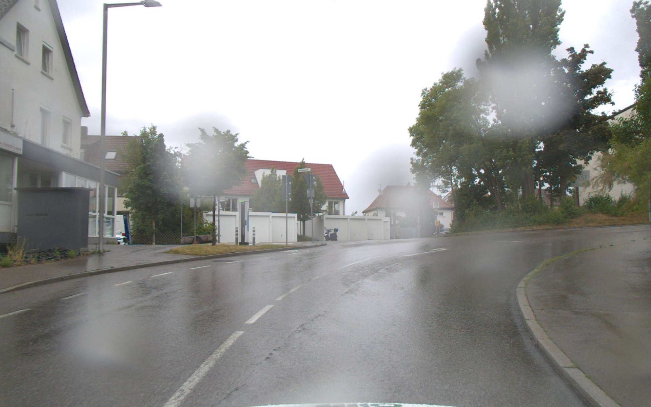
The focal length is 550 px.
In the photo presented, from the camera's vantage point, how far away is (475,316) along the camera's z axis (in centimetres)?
786

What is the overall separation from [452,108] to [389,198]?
34872 mm

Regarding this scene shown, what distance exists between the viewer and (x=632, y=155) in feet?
40.0

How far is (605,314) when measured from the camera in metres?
7.32

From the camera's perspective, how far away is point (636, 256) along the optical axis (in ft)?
47.1

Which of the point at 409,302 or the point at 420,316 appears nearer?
the point at 420,316

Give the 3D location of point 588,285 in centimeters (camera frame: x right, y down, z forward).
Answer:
(456, 144, 970)

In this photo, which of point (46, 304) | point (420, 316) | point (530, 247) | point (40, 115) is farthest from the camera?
point (40, 115)

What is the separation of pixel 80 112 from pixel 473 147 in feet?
87.8

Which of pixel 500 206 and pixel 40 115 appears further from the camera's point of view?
pixel 500 206

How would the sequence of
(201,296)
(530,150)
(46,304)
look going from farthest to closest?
1. (530,150)
2. (201,296)
3. (46,304)

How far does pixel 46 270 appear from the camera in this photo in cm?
1253

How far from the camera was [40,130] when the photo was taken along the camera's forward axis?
75.6 ft

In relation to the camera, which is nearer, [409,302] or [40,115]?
[409,302]

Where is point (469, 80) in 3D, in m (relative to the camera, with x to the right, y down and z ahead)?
(11.32, -9.29, 44.78)

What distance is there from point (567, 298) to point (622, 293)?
101 cm

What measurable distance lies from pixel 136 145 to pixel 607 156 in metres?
36.6

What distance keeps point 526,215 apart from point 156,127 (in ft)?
96.7

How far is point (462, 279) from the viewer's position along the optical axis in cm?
1188

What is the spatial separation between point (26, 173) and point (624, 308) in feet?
68.1

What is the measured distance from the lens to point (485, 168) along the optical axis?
1812 inches

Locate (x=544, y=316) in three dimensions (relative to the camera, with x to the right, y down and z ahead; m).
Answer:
(2.82, 1.47, 7.21)

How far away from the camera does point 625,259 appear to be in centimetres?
1368
